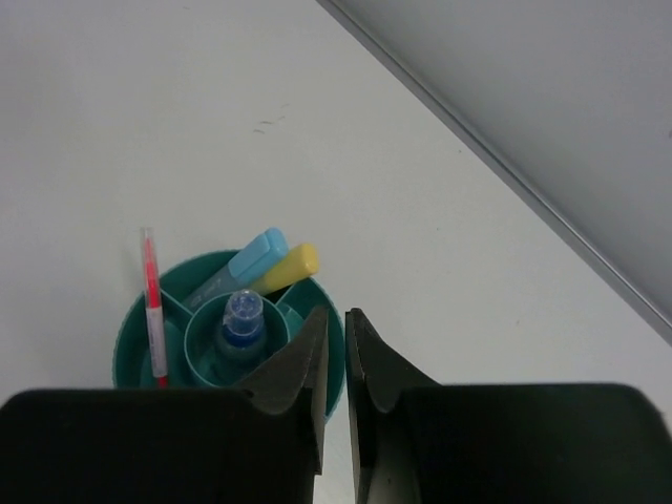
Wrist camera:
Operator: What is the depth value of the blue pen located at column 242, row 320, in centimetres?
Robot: 22 cm
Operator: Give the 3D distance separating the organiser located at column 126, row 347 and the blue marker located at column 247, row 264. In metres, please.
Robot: 0.09 m
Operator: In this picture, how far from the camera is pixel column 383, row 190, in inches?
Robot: 19 in
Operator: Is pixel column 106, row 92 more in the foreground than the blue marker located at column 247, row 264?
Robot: no
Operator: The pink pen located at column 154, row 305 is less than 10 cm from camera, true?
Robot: no
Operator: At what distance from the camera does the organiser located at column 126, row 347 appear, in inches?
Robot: 10 in
